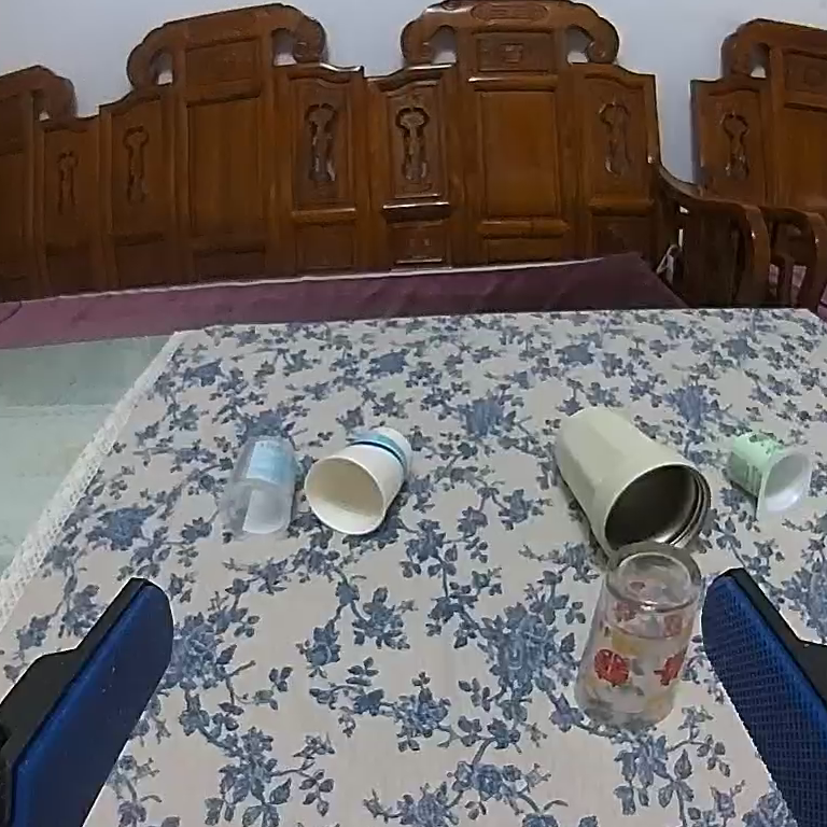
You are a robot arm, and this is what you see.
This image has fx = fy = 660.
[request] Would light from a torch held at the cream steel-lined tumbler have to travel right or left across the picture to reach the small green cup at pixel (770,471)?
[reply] Right
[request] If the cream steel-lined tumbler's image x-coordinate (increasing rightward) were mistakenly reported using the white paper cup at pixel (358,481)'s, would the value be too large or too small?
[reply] Too small
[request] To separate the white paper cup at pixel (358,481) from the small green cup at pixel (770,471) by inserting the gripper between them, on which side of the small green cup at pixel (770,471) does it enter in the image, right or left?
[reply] Left
